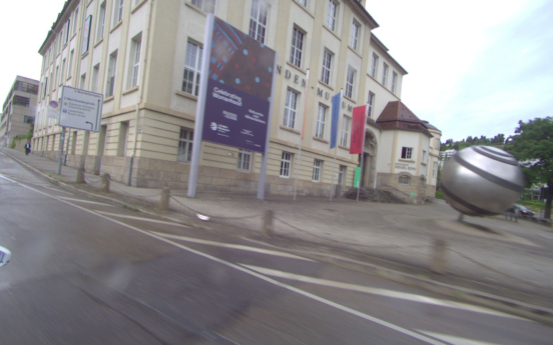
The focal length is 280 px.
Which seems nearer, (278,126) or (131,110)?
(131,110)

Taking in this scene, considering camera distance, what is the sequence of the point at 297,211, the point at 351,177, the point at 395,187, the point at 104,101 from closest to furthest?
the point at 297,211 < the point at 104,101 < the point at 351,177 < the point at 395,187

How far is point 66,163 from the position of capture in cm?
2566

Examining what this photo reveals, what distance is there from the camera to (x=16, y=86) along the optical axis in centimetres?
7246

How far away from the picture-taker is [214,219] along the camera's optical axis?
857 centimetres

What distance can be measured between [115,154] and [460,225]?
18383mm

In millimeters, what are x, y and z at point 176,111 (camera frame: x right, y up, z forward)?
(-5430, 3564, 15246)

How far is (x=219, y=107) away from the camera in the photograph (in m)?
13.3

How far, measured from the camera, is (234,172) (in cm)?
1827

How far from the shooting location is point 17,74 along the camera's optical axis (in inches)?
2818

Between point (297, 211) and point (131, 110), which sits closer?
point (297, 211)

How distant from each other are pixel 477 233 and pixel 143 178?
15.1 metres

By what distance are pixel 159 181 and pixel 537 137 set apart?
3288 cm

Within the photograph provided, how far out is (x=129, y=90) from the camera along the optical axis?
15.9m

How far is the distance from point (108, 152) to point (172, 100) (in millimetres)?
6019

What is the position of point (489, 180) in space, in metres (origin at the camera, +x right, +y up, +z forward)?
(8.26, 0.00, 11.09)

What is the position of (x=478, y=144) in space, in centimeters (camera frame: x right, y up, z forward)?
(869, 150, 1232)

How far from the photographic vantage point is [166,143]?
1505cm

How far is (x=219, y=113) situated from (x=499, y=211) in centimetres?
1272

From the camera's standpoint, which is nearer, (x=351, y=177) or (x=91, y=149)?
(x=91, y=149)

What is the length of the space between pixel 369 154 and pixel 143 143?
2666 cm

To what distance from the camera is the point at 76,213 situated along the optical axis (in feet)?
23.8

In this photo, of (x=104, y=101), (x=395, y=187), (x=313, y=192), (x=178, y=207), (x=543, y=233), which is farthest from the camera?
(x=395, y=187)
